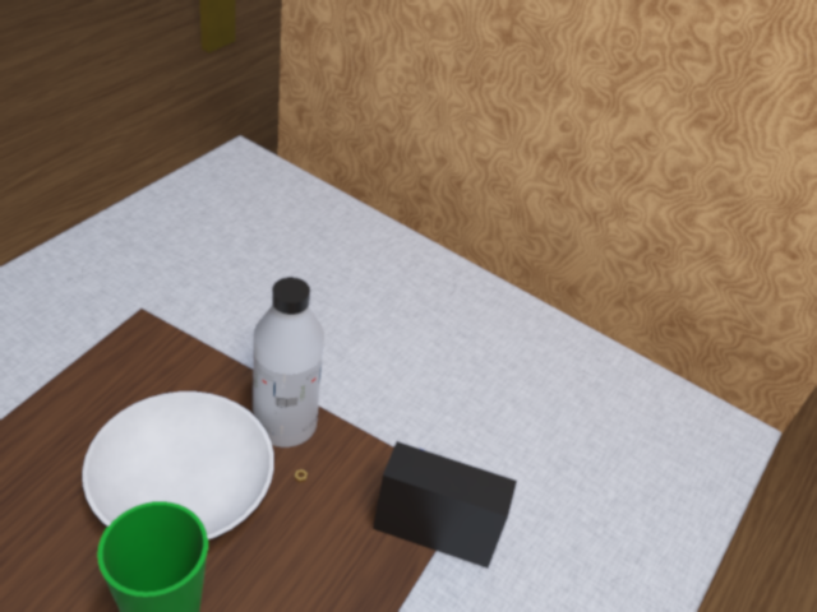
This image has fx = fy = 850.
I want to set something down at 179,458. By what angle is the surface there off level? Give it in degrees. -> Approx. 0°.
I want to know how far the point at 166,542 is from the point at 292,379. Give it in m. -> Approx. 0.161 metres.
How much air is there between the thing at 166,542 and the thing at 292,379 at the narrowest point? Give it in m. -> Approx. 0.143 metres.
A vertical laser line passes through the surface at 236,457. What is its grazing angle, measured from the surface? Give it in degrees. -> Approx. 62°.
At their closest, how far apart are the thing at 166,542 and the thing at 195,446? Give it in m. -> Approx. 0.017 metres.
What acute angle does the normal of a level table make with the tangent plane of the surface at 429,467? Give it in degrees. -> Approx. 90°.
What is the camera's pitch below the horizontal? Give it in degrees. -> Approx. 43°.
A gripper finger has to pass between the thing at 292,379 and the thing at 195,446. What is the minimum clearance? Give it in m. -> Approx. 0.005 metres.
